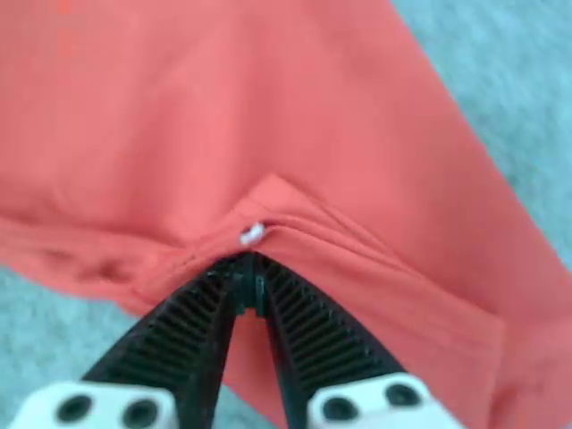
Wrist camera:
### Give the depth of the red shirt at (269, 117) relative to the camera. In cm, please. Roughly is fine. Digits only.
13

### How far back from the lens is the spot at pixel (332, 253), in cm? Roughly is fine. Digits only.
13

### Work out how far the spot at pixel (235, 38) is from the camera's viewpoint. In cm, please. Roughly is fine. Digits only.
12

